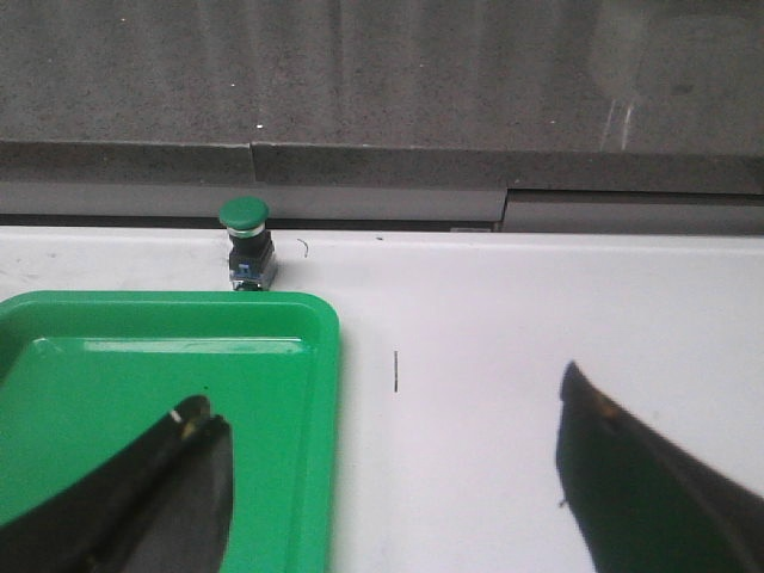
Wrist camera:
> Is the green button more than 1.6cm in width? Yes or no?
yes
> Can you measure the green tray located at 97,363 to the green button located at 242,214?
15.4cm
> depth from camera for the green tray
43.9cm
